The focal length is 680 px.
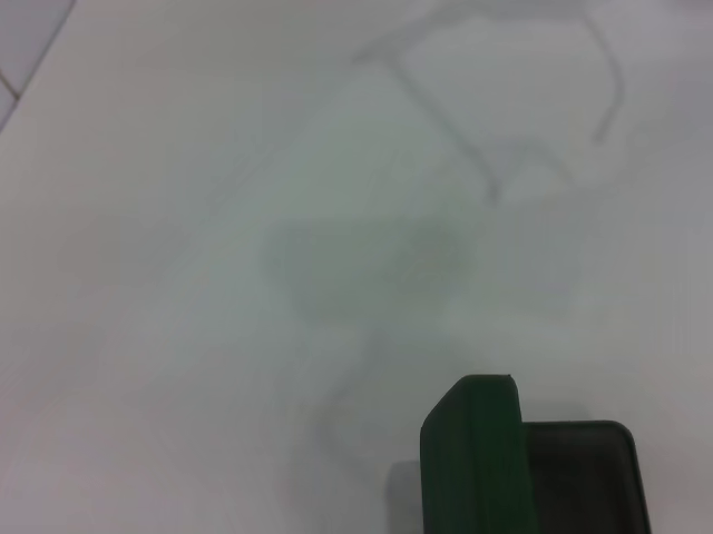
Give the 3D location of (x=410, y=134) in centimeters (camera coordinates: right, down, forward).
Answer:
(3.6, -7.9, 39.7)

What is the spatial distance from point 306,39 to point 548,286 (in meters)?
0.236

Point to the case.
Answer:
(474, 457)

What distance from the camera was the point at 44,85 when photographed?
1.537ft

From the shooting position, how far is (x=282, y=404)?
1.066 feet

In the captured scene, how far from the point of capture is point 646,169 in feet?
1.178

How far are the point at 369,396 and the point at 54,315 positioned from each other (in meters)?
0.181

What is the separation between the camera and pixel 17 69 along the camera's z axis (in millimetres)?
454

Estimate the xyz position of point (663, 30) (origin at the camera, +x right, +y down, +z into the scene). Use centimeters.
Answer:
(18.6, -14.2, 40.6)

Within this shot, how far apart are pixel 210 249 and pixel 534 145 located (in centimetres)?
18.9

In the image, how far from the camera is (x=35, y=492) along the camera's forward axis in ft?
1.061

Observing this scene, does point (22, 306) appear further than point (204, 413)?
Yes

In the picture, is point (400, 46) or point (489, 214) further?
point (400, 46)

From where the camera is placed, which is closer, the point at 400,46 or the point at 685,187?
the point at 685,187

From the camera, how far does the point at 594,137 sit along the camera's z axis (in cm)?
37.5

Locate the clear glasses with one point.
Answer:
(456, 135)

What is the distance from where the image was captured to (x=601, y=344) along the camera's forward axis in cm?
31.5

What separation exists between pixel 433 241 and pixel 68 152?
24.2cm

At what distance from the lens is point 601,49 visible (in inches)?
16.00
